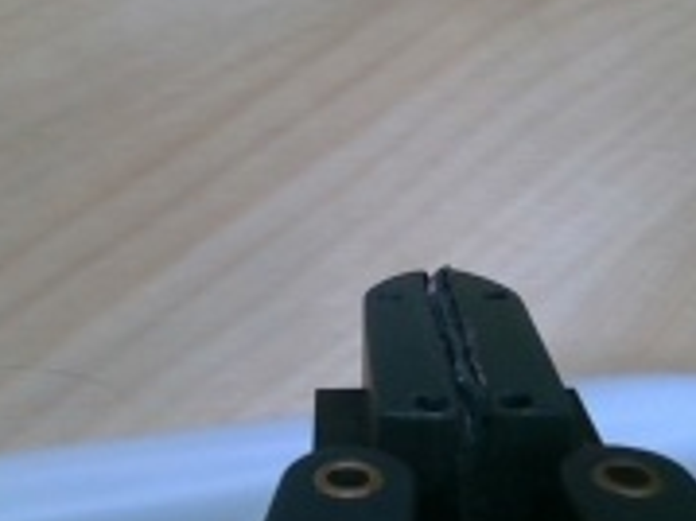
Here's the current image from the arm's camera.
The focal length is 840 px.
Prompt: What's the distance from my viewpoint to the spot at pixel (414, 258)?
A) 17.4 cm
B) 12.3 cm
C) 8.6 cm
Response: A

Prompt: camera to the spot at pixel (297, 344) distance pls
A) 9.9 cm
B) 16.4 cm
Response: B

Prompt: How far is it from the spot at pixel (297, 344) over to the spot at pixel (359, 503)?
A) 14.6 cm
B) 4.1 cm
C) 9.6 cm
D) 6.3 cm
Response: C

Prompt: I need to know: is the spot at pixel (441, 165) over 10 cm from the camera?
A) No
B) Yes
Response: B

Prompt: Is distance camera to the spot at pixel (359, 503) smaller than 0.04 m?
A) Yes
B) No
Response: B

